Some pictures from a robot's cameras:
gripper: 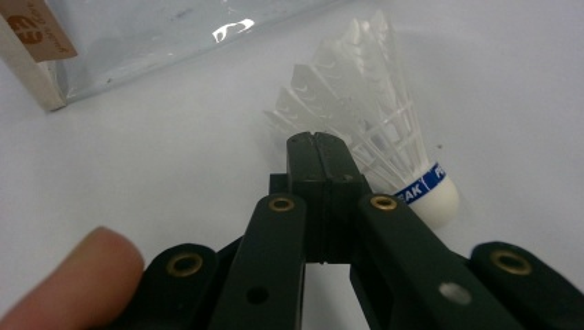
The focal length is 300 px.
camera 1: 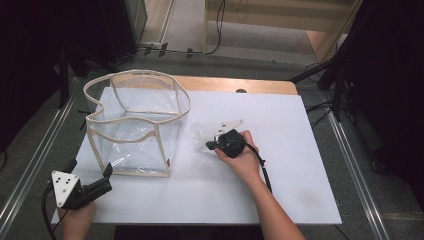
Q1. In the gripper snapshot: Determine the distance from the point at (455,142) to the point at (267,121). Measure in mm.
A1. 94 millimetres.

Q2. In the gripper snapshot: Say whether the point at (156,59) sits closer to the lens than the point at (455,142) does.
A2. No.

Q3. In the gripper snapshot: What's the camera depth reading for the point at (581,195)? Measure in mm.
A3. 133 millimetres.

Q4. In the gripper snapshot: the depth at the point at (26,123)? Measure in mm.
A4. 161 millimetres.

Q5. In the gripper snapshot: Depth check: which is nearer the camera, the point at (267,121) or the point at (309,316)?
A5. The point at (309,316).

